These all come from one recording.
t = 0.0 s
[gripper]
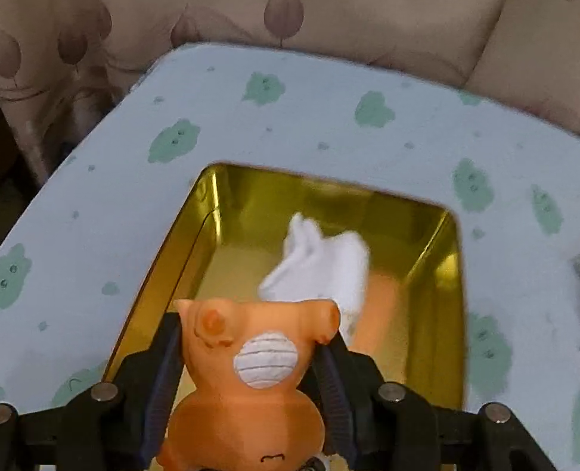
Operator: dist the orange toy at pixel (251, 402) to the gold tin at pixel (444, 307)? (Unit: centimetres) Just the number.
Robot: 15.8
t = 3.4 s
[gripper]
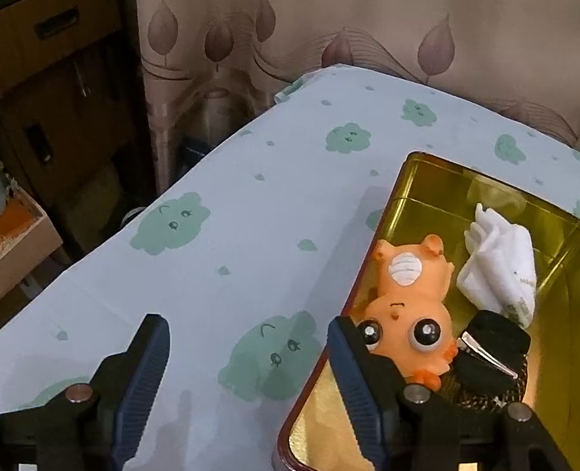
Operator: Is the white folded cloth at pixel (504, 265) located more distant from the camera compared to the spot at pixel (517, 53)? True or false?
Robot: False
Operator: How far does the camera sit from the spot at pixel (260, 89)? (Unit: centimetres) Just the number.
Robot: 57.6
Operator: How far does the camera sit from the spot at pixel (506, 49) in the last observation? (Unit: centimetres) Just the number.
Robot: 37.4
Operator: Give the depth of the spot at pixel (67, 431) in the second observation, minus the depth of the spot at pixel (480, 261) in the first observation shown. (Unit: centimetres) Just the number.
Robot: -20.9
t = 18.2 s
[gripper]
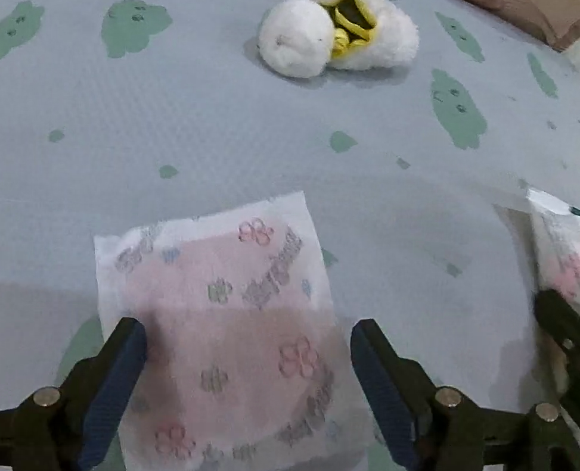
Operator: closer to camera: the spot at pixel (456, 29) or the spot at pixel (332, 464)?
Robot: spot at pixel (332, 464)
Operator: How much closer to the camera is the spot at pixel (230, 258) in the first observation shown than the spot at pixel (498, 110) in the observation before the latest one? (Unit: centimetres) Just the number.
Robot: 18.7
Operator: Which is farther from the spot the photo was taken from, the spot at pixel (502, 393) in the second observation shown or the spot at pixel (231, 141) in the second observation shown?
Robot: spot at pixel (231, 141) in the second observation shown
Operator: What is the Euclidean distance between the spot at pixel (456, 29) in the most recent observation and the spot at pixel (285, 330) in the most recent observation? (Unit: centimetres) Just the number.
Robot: 31.5
